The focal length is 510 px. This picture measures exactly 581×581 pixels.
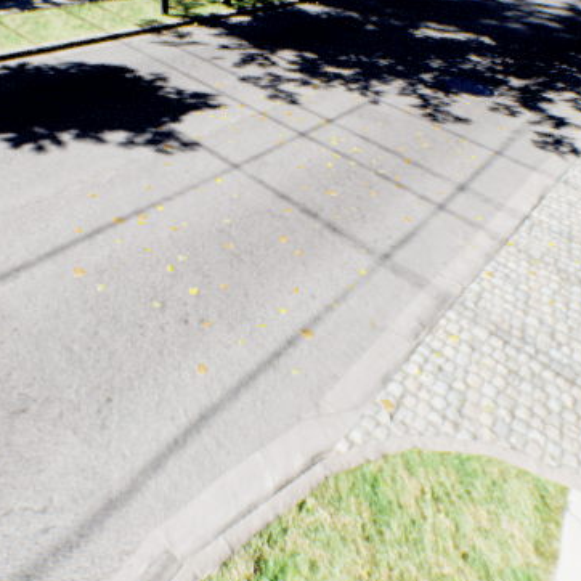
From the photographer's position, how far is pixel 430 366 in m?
5.74

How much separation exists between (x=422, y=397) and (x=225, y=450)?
205cm

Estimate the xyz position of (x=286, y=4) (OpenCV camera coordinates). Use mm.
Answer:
(-107, -8832, 14705)

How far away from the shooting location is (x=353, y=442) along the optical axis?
4.95 meters

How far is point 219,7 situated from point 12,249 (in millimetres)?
10740

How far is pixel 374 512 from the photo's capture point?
447 centimetres

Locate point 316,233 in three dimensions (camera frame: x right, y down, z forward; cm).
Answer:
(34, -80, 697)

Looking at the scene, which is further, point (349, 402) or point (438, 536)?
point (349, 402)

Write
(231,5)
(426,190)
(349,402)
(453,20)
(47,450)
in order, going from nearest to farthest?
(47,450) < (349,402) < (426,190) < (231,5) < (453,20)

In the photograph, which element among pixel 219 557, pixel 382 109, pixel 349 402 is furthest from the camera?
pixel 382 109

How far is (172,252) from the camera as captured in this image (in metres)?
6.14

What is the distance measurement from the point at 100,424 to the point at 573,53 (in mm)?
17807

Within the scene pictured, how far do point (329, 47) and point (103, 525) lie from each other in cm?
1201

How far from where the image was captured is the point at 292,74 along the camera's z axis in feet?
35.7

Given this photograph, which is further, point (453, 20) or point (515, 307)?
point (453, 20)

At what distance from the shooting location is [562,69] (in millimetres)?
14573

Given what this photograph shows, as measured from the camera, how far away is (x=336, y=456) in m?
4.72

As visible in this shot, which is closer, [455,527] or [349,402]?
[455,527]

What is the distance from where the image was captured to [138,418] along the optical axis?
463 centimetres

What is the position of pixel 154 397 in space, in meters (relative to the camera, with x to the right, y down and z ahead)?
(-1.25, 0.94, 4.80)

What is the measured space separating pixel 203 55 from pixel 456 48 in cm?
775

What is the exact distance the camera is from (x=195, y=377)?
16.5 feet

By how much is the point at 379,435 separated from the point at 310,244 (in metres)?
2.62
